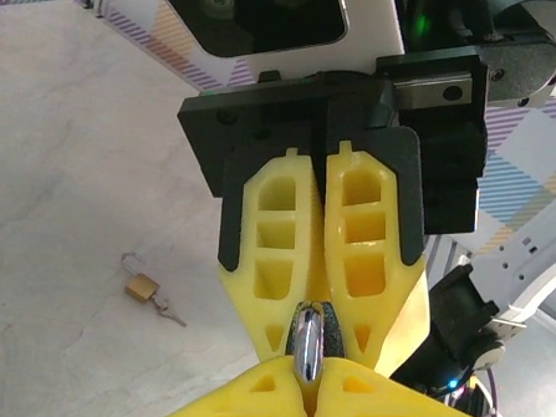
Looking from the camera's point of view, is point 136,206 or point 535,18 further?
point 136,206

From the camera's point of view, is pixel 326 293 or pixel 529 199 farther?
pixel 529 199

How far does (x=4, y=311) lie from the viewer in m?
0.413

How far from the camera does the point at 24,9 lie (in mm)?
750

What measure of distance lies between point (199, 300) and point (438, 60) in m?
0.404

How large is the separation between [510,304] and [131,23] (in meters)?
0.805

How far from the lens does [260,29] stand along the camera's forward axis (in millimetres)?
126

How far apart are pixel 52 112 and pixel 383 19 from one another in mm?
567

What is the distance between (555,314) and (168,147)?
2.151ft

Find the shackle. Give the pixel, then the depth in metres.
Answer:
(309,344), 0.085 metres

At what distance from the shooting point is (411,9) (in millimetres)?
212

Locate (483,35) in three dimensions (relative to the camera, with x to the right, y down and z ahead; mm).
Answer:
(90, -76, 207)

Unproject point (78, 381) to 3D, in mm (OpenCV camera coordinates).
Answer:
(-158, 138, 397)

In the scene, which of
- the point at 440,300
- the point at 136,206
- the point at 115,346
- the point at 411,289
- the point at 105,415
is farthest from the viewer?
the point at 136,206

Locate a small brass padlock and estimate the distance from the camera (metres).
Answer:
(142,285), 0.476 metres

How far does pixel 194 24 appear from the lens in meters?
0.124

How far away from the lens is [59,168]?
55.1 centimetres

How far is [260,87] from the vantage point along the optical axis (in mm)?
158

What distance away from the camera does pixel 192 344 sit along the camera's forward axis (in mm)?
465
